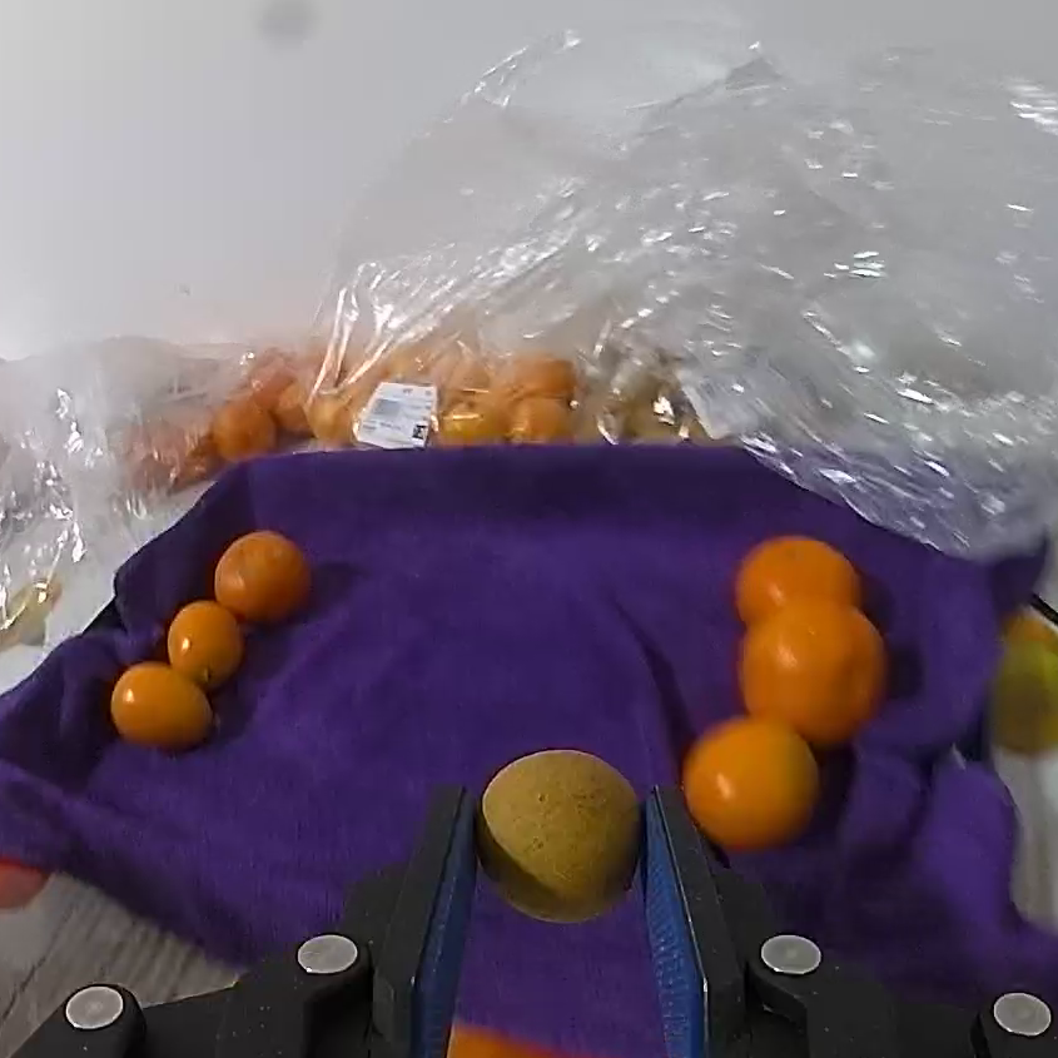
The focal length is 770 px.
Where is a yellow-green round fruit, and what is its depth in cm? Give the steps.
Pixel: (557, 847)
Edges: (560, 750), (560, 922)
Span in the image = 922 - 750 = 172 px
Actual span ~ 2.6 cm
Depth = focal length * actual span / span in the image = 770 * 2.6 / 172 = 11.6 cm
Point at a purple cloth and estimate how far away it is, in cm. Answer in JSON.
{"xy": [495, 625], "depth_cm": 28.4}
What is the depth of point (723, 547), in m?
0.29
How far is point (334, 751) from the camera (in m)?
0.25
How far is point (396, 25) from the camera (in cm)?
35.3
